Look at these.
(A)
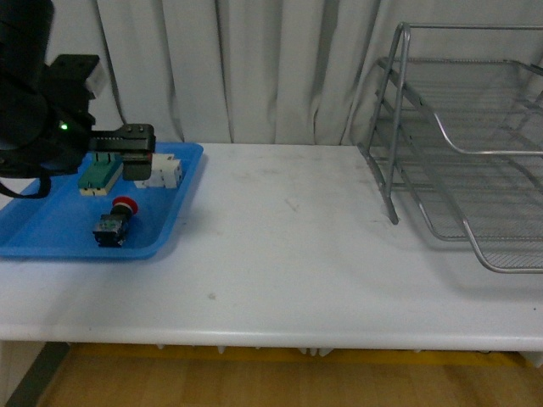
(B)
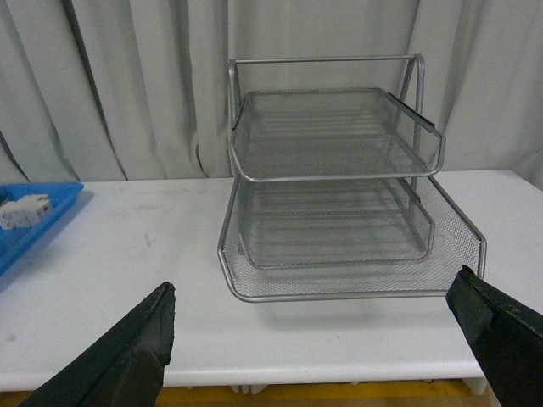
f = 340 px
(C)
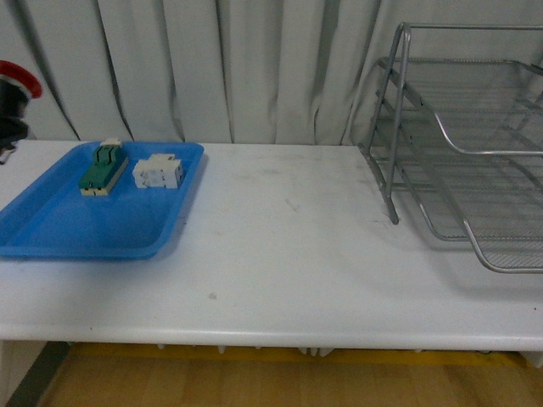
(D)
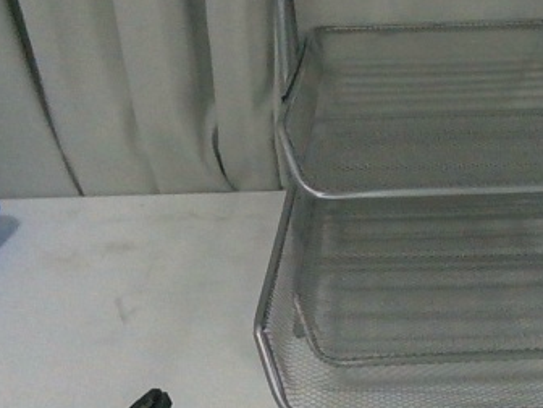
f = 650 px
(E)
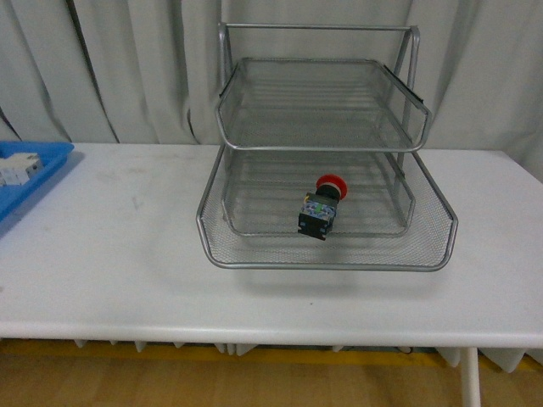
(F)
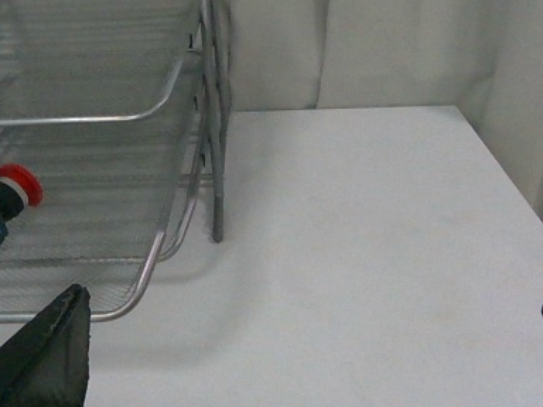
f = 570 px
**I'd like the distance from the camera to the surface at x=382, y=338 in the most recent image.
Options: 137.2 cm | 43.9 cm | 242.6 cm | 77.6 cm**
43.9 cm

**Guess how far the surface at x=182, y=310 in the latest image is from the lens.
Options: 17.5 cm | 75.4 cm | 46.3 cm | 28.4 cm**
46.3 cm

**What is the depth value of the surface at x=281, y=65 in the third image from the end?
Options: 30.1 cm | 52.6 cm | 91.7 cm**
52.6 cm

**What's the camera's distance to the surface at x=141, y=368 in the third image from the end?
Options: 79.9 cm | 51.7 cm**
51.7 cm

